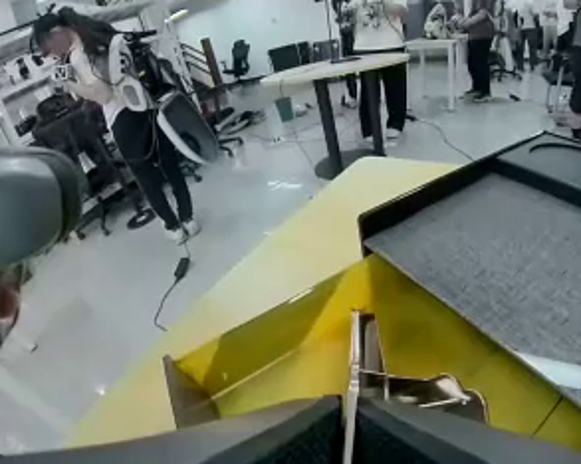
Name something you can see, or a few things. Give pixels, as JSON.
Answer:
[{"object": "open yellow container", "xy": [264, 355]}]

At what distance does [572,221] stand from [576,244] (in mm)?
49

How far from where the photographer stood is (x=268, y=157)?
5.006m

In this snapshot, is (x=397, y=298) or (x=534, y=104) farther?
(x=534, y=104)

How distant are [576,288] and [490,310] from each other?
9.8 centimetres

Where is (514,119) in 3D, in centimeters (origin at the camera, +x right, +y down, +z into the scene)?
(374.9, -200.7, 412.3)

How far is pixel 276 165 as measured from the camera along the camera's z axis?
462.2 centimetres

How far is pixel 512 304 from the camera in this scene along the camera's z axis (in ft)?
0.723

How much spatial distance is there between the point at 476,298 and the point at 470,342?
11.0 cm

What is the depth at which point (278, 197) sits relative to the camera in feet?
12.374

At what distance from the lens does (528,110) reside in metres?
4.343

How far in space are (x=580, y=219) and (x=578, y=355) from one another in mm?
214

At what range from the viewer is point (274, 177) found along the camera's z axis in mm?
4287

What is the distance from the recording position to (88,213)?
4.600 metres

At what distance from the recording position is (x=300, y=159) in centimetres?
458.2

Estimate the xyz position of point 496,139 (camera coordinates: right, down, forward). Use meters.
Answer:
(2.980, -1.420, 3.699)
